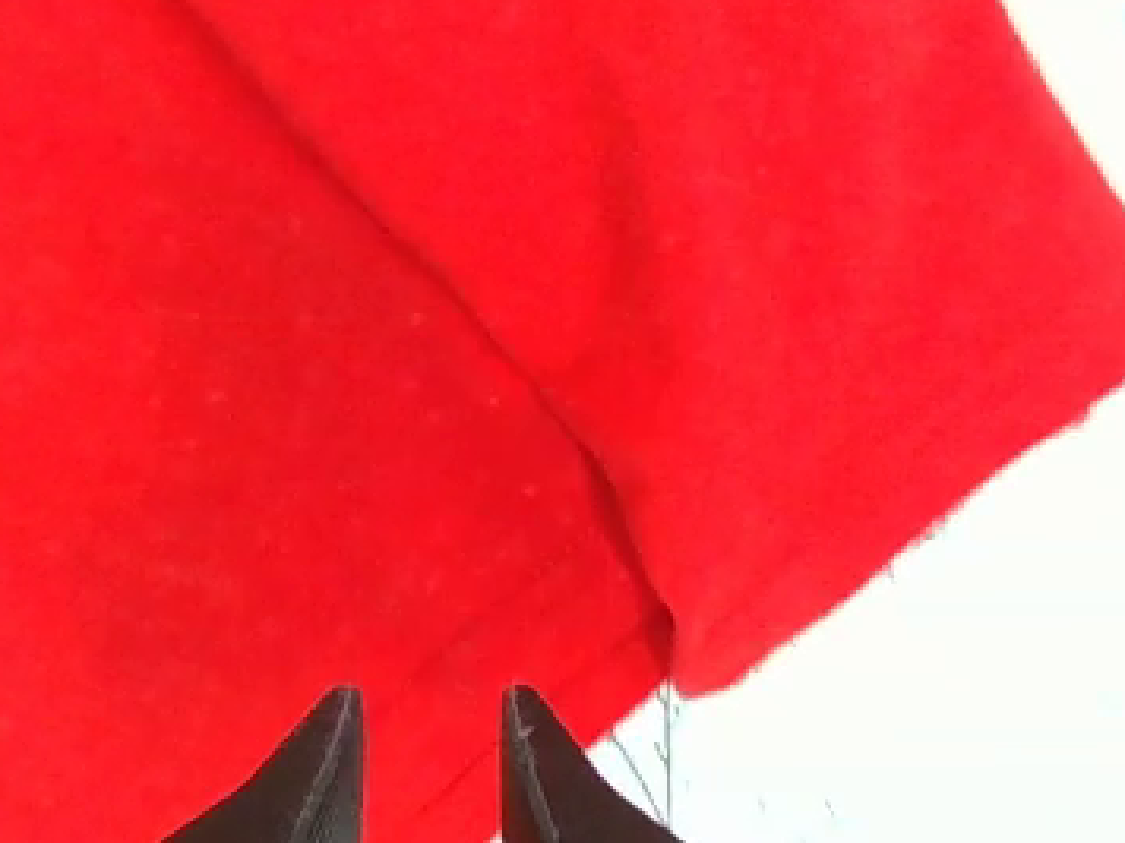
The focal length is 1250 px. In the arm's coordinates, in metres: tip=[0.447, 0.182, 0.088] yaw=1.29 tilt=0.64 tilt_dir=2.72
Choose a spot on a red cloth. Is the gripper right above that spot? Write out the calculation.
Red cloth: at (83, 273)
Going straight down, the gripper lands at: (390, 566)
Offset right in the picture ≈ -0.050 m
Offset up in the picture ≈ 0.050 m
Picture right, in the arm's axes = (cos(yaw), sin(yaw)) = (cos(1.29), sin(1.29)) = (0.277, 0.961)
Picture up, in the arm's axes = (-sin(yaw), cos(yaw)) = (-0.961, 0.277)
Move = offset right · picture right + offset up · picture up = -0.050 · (0.277, 0.961) + 0.050 · (-0.961, 0.277) = (-0.062, -0.034) m
Target = tip + move = (0.447, 0.182) + (-0.062, -0.034) = (0.385, 0.148) m
Distance to move = √((-0.062)² + (-0.034)²) = 0.071 m
Lined up (within 0.02 m)? 0.071 ≥ 0.02, so no
